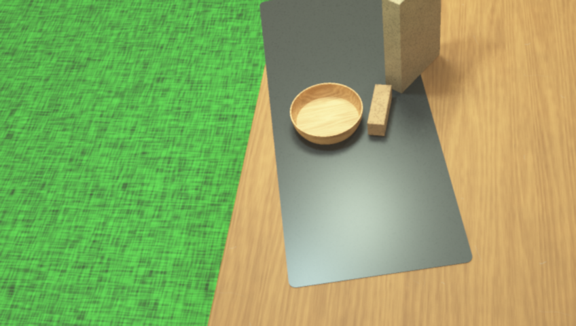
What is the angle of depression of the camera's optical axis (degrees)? 50°.
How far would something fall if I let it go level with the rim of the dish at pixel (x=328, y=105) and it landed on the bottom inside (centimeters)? 2.2cm.
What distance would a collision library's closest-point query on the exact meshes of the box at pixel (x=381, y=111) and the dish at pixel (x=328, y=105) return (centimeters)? 1.0cm.
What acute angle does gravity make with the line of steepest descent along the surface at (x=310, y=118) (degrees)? 90°.
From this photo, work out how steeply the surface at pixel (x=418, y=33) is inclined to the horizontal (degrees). 90°.
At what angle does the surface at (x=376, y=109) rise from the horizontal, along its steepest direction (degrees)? 0°.
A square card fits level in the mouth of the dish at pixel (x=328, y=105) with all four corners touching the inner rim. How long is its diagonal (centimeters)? 10.0cm.
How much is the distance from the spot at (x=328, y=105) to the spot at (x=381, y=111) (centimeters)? 8.7cm.
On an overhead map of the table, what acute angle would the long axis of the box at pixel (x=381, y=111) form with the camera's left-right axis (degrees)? 78°.
